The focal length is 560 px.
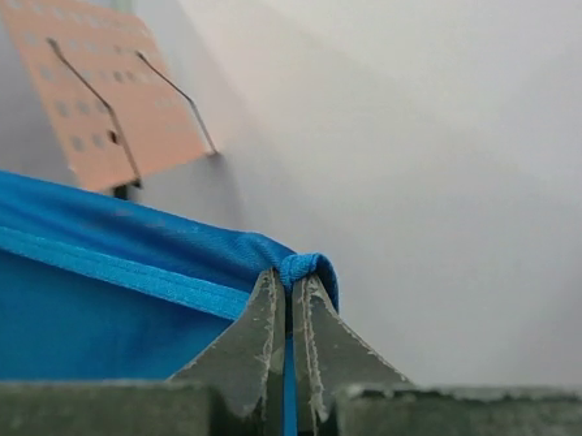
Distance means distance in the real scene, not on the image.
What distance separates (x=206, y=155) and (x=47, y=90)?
0.409 metres

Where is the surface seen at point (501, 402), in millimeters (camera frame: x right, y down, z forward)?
(13, 11, 34)

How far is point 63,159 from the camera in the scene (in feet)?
3.315

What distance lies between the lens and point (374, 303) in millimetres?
865

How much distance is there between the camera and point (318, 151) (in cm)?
89.7

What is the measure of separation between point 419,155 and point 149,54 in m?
0.475

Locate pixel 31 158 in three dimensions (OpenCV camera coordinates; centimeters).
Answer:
(-44.2, -10.2, 96.4)

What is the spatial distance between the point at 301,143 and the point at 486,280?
0.356 metres

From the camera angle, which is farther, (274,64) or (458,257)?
(274,64)

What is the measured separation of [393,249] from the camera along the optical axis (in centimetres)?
84.0

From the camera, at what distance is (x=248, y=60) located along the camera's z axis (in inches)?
37.67

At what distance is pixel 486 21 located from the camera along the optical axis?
2.411 ft

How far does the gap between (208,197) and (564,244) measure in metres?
0.601

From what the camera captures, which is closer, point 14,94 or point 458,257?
point 458,257

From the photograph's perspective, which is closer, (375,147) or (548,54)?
(548,54)

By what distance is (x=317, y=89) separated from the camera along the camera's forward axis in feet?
2.911

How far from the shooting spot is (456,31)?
2.487 ft

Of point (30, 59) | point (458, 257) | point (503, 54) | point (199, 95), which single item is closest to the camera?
point (30, 59)

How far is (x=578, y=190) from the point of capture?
27.28 inches

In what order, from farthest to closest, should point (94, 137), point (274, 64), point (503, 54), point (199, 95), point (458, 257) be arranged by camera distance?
point (199, 95)
point (274, 64)
point (458, 257)
point (503, 54)
point (94, 137)

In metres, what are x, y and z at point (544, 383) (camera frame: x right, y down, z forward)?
(0.335, 0.218, 0.733)

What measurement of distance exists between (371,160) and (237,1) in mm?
368

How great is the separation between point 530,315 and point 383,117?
1.126 feet
